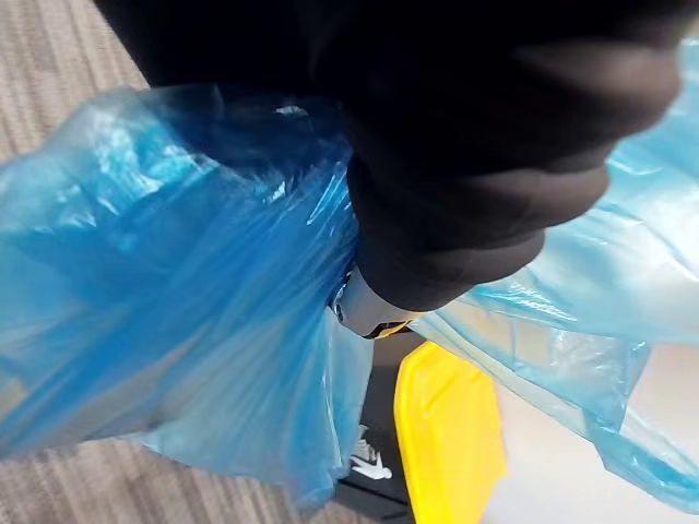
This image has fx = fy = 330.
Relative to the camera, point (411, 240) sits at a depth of 3.3 inches.
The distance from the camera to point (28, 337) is 5.1 inches.
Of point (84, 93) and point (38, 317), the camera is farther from point (84, 93).
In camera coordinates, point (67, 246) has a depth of 4.9 inches.
